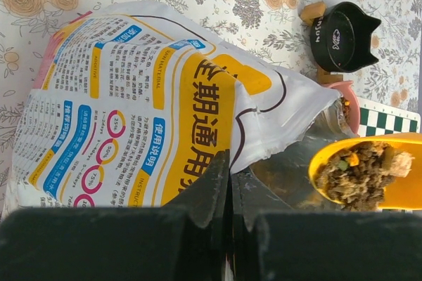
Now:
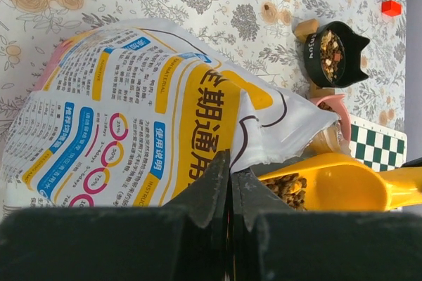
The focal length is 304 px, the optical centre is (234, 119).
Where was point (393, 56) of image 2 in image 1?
[407, 33]
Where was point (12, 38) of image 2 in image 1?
[9, 44]
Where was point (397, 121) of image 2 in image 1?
[410, 101]
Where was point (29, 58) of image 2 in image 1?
[28, 64]
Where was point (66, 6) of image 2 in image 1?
[60, 7]
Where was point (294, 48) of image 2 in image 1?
[300, 32]
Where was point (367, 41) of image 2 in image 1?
[378, 21]
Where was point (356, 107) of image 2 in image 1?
[366, 90]
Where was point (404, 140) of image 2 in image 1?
[417, 120]
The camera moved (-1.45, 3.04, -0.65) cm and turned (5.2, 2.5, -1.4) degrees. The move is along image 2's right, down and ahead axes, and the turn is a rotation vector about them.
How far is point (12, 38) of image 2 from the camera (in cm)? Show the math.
In image 1: (9, 44)
Lens distortion: small
Without the rotation = (9, 44) rotated by (-5.2, -2.5, 1.4) degrees = (-6, 65)
Disparity in y = 65 − 38 = 27 px
Pixels from centre = 65 − 119 = -54 px
Depth = (focal length × move down − pixels from centre × move ahead) ÷ disparity = (304 × 3.04 − (-54) × (-0.65)) ÷ 27 = (924.16 − 35.1) ÷ 27 = 889.06 ÷ 27 = 32.9 cm
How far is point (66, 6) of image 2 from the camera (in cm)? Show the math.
In image 1: (60, 7)
Lens distortion: small
Without the rotation = (60, 7) rotated by (-5.2, -2.5, 1.4) degrees = (50, 31)
Disparity in y = 31 − 6 = 25 px
Pixels from centre = 31 − 119 = -88 px
Depth = (focal length × move down − pixels from centre × move ahead) ÷ disparity = (304 × 3.04 − (-88) × (-0.65)) ÷ 25 = (924.16 − 57.2) ÷ 25 = 866.96 ÷ 25 = 34.7 cm
